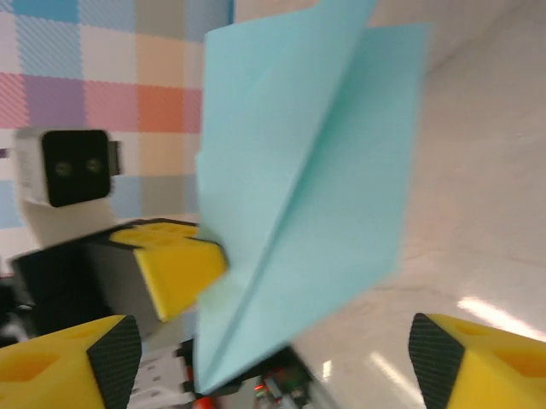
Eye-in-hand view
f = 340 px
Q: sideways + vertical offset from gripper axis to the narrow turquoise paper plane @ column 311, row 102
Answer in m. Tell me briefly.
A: Shift 0.015m to the right and 0.051m up.
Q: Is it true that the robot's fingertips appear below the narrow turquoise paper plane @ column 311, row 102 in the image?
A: Yes.
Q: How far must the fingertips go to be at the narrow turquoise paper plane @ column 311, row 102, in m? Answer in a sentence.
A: The gap between the jaw tips and the narrow turquoise paper plane is about 0.083m.
